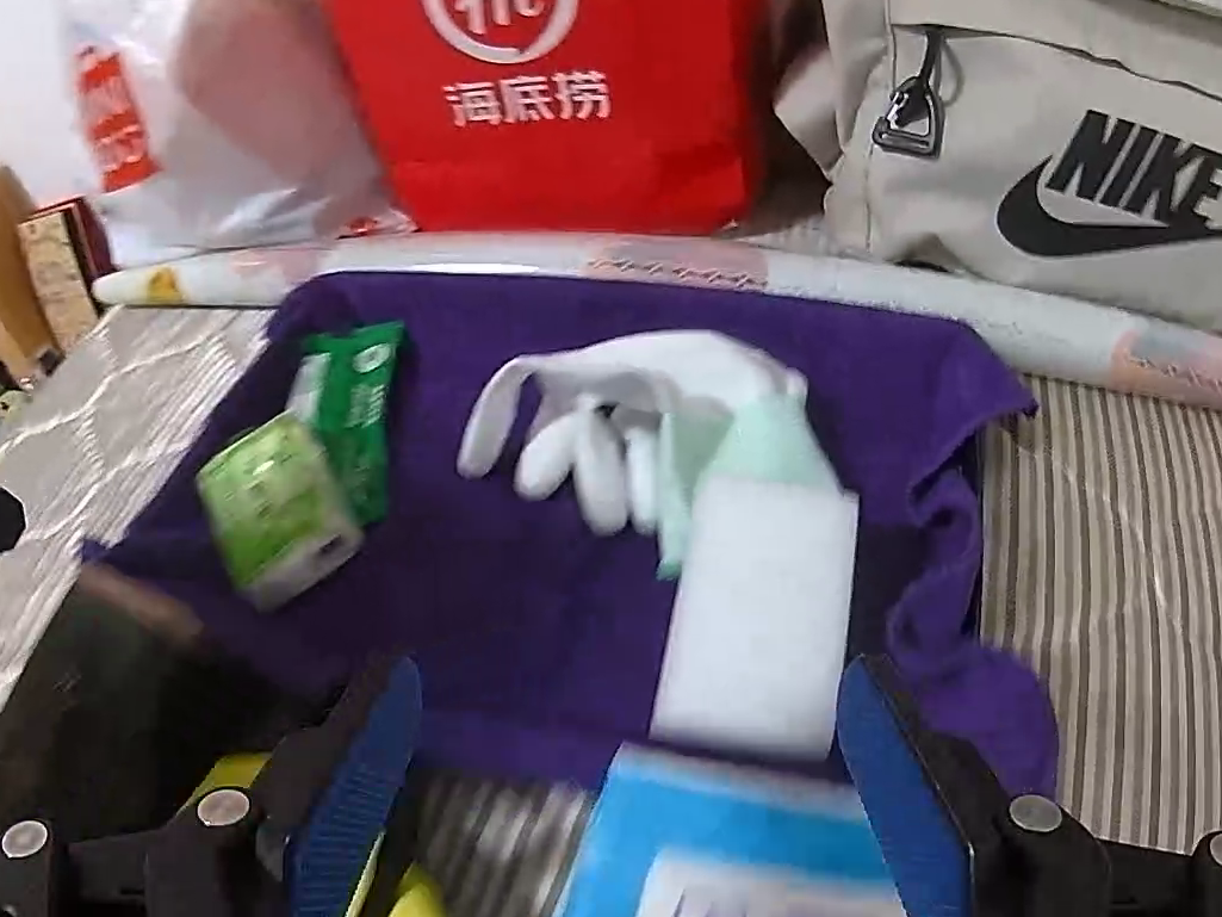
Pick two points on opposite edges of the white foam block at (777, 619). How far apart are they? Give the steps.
Actual span ≈ 5.2 cm
Edge pixels: (674, 604), (846, 630)
Apparent span = sqrt((846 - 674)^2 + (630 - 604)^2) = 174 px
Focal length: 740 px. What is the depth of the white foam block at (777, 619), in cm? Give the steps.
Distance = focal length * actual span / apparent span = 740 * 5.2 / 174 = 22.1 cm
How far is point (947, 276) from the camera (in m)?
0.303
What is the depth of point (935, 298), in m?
0.295
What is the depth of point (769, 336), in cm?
30.9
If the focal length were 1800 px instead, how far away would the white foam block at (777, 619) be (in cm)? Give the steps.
Distance = focal length * actual span / apparent span = 1800 * 5.2 / 174 = 53.8 cm
